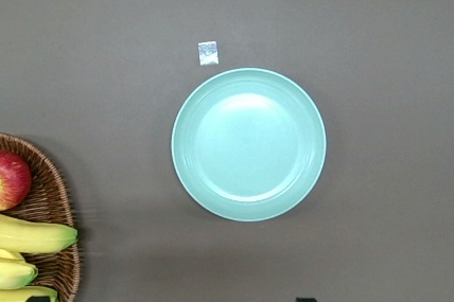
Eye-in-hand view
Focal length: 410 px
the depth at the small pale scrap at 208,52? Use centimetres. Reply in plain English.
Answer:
The camera sees the small pale scrap at 208,52 at a depth of 54.1 cm.
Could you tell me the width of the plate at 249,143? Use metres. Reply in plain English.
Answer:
The real-world width of the plate at 249,143 is close to 0.199 m.
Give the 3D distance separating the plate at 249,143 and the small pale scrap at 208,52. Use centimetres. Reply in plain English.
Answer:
The vector from the plate at 249,143 to the small pale scrap at 208,52 has a length of 13.2 cm.
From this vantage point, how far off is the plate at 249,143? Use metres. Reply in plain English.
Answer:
The camera is separated from the plate at 249,143 by 0.542 m.
